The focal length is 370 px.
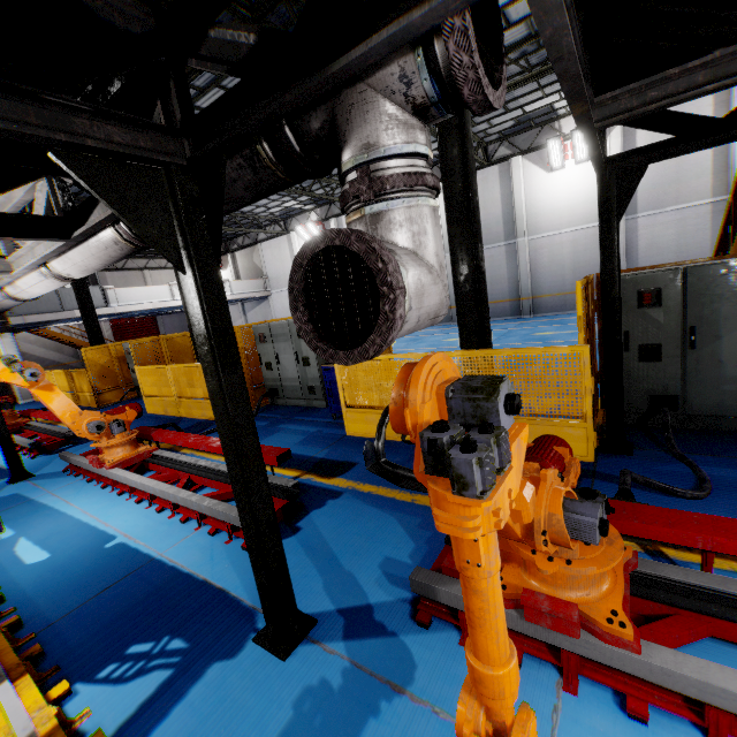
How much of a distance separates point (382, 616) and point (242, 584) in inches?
56.8

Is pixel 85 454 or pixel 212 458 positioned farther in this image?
pixel 85 454

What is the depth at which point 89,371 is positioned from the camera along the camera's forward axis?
13672 mm

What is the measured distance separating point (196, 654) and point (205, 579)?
87 cm

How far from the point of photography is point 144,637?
308 cm

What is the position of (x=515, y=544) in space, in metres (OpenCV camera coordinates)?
(0.93, 1.12, 2.34)

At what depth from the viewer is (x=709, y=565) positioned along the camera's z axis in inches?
98.0

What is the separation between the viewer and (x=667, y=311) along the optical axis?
4.88m

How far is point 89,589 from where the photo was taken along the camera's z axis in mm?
3787

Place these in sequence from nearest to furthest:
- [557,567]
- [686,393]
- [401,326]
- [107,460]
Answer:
1. [401,326]
2. [557,567]
3. [686,393]
4. [107,460]

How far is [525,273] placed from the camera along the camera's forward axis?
19.2 metres

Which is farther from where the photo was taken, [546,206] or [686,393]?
[546,206]

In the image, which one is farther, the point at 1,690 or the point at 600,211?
the point at 600,211

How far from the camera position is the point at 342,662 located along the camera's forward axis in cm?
259

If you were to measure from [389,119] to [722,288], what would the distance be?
16.8 ft

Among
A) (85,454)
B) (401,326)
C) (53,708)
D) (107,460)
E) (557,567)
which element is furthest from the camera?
(85,454)

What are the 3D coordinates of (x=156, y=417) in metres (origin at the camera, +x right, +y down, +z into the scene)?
(-6.22, 1.43, 10.78)

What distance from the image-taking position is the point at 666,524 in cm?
255

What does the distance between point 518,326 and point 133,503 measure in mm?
16169

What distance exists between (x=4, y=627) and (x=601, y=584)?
499 centimetres

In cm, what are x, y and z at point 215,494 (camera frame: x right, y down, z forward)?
(-208, 172, 503)

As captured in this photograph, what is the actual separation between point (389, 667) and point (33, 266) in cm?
538

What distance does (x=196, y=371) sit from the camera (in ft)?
30.8
